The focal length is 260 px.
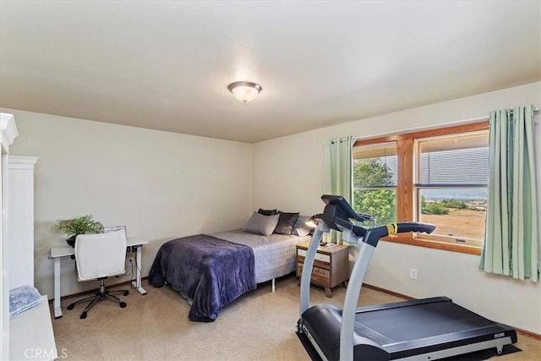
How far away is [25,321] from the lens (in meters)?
1.65

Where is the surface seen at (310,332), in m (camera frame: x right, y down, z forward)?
(0.35, 1.33, 2.30)

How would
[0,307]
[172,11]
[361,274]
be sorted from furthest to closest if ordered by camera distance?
[361,274]
[172,11]
[0,307]

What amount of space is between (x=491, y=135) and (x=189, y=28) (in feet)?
9.57

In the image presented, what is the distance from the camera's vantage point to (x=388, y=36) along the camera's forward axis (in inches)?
65.6

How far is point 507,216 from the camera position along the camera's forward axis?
2.50 metres

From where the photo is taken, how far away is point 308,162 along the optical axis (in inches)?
174

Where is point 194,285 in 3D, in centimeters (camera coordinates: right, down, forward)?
(-87, 121, 303)

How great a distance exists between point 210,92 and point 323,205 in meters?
2.46

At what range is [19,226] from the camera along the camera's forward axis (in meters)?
1.99

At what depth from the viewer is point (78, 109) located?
3.11 meters

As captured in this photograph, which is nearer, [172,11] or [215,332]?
[172,11]

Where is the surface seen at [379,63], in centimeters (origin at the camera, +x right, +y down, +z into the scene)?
(84, -91, 204)

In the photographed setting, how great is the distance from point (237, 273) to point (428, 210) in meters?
2.44

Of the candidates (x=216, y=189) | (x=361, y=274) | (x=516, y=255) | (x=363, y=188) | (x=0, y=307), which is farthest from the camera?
(x=216, y=189)

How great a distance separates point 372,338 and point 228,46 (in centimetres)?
246

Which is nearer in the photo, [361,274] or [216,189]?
[361,274]

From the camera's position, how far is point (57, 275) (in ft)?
9.96

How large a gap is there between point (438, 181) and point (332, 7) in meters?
2.57

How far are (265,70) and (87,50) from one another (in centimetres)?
126

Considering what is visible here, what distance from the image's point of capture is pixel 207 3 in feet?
4.43

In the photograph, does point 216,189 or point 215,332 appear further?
point 216,189

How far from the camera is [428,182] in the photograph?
10.5 feet
